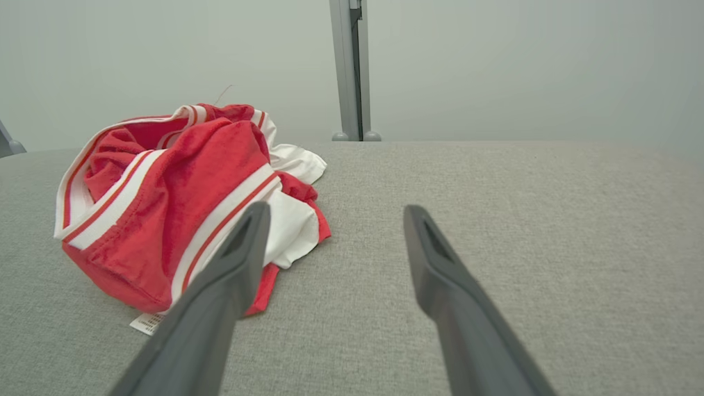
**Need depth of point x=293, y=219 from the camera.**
24.9 cm

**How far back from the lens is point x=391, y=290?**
23.9 cm

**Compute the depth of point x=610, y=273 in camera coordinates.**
24.6 cm

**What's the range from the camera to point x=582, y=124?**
66.4 cm

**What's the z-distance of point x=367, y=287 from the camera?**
24.2 cm

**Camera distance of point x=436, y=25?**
61.0 cm

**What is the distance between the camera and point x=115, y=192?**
20.5 cm

